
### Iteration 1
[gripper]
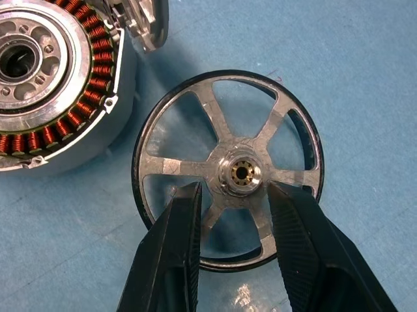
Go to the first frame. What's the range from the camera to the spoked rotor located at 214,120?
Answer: 10.5 centimetres.
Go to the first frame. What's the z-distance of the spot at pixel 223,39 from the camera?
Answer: 15.0 centimetres.

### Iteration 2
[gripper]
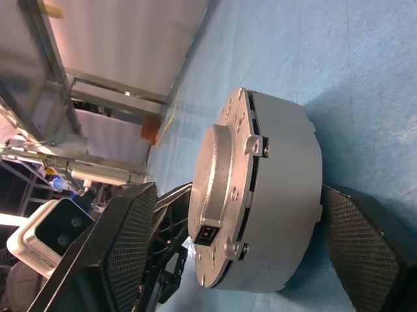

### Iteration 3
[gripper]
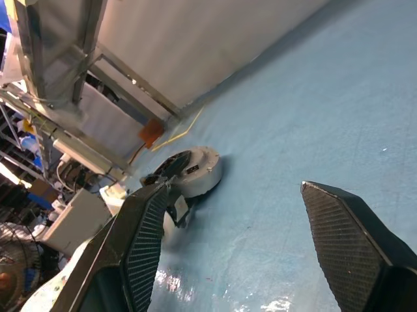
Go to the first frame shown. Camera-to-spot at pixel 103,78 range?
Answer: 11.2 centimetres.
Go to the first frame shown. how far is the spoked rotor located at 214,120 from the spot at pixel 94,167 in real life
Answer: 6.9 centimetres.
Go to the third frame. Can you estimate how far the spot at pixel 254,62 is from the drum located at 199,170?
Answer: 39.2 centimetres.
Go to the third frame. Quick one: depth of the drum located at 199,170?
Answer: 33.5 centimetres.
